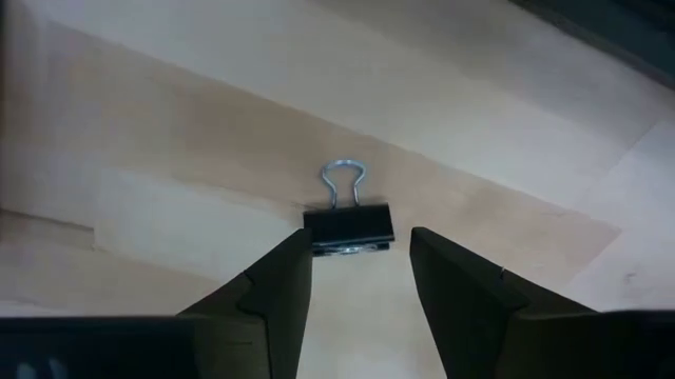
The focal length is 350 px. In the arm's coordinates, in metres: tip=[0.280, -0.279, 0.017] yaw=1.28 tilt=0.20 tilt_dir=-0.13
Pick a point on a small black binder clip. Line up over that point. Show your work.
Small black binder clip: pixel (348, 228)
Spot straight below the gripper: (364, 208)
Offset right in the image ≈ -0.006 m
Offset up in the image ≈ -0.007 m
Image right, in the arm's axes = (cos(yaw), sin(yaw)) = (cos(1.28), sin(1.28)) = (0.287, 0.958)
Image up, in the arm's axes = (-sin(yaw), cos(yaw)) = (-0.958, 0.287)
Move = offset right * image right + offset up * image up = -0.006 * (0.287, 0.958) + (-0.007) * (-0.958, 0.287) = (0.005, -0.008) m
Goal = tip + move = (0.280, -0.279) + (0.005, -0.008) = (0.285, -0.287) m
Distance to move = sqrt(0.005^2 + (-0.008)^2) = 0.009 m
Lined up before the move (within 0.02 m)? 0.009 < 0.02, so yes
